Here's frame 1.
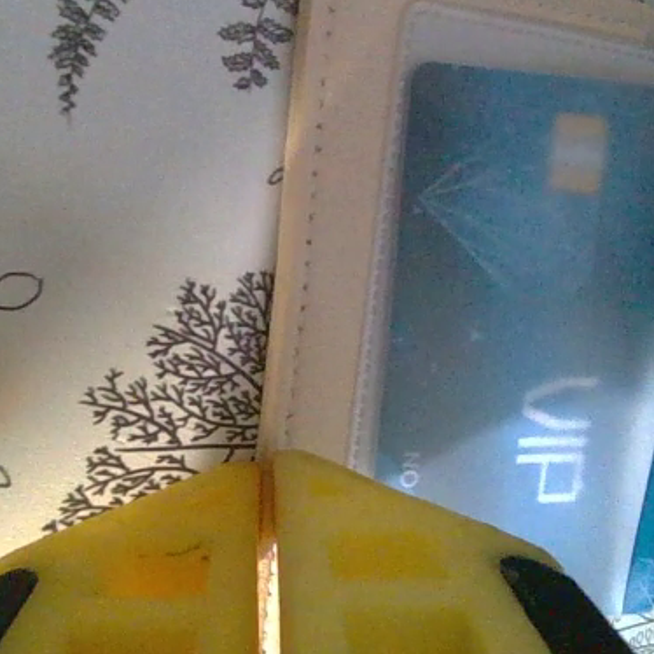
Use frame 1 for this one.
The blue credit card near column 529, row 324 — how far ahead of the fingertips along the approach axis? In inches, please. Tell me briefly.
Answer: 0.9 inches along the approach axis.
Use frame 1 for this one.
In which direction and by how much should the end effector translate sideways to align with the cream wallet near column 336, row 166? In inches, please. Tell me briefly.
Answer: 0.4 inches to the right.
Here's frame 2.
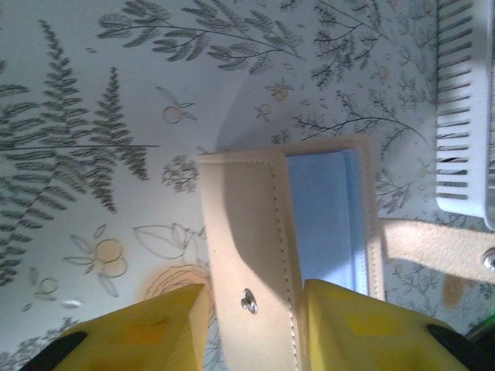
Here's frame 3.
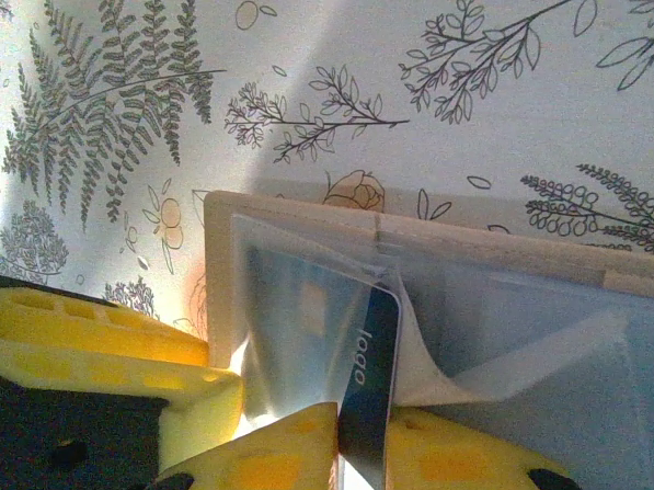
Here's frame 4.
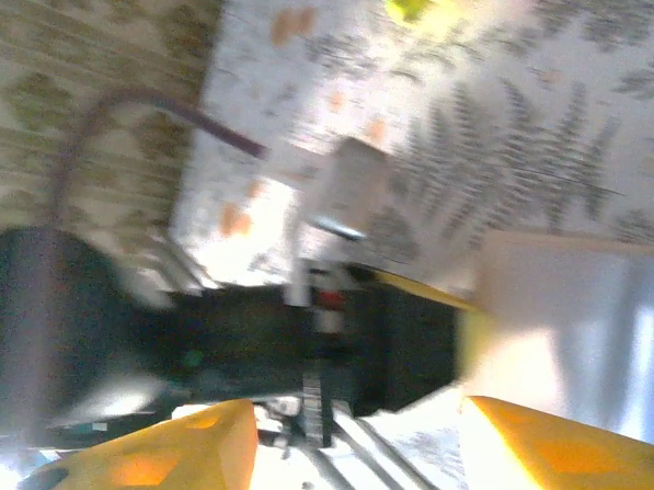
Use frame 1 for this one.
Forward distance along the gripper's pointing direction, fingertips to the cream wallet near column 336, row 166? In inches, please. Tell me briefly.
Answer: 0.7 inches in the pointing direction.
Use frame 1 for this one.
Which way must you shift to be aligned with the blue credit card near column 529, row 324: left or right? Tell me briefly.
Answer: My answer: right.
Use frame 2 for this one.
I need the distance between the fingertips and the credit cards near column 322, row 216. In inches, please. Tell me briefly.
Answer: Close to 2.4 inches.
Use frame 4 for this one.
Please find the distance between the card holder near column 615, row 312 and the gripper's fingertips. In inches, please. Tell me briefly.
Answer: approx 6.2 inches
